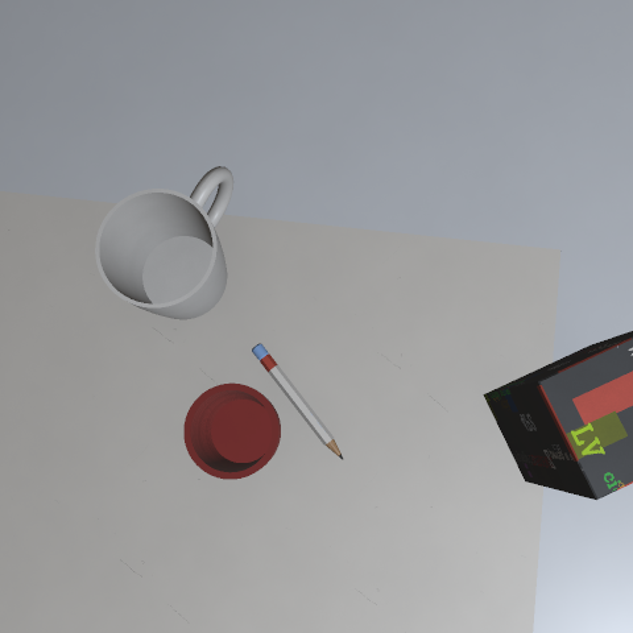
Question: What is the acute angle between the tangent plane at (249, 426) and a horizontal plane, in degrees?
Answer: around 0 degrees

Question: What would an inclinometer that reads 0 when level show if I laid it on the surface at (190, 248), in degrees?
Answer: around 0 degrees

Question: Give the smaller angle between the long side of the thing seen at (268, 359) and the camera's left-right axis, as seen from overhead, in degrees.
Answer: around 52 degrees

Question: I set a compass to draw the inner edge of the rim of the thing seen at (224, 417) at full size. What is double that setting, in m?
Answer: around 0.049 m

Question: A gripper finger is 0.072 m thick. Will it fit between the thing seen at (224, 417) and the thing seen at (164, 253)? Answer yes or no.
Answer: no

